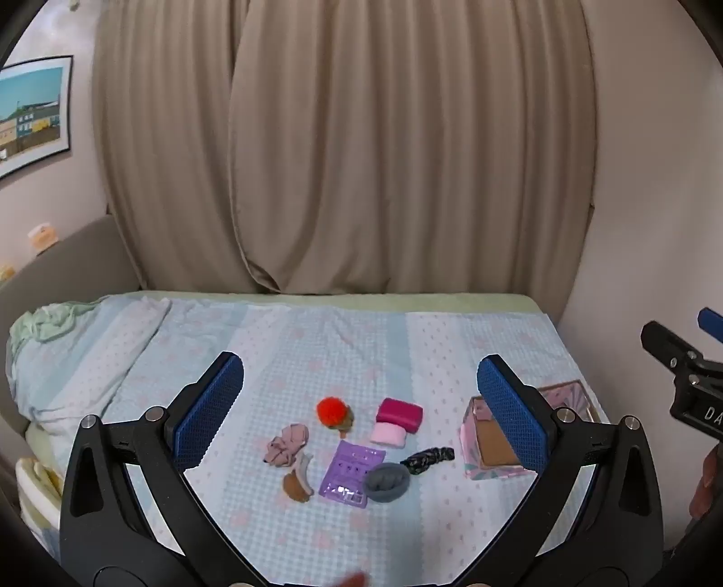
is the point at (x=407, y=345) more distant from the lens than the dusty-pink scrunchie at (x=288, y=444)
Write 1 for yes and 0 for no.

1

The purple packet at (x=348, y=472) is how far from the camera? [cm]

Approximately 52.6 cm.

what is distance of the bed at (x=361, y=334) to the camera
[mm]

I'd say 940 mm.

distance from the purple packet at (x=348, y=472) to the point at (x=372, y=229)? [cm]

About 72.6 cm, straight-line.

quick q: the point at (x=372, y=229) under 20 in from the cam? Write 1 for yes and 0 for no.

0

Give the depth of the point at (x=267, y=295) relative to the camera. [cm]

Depth: 107.7 cm.

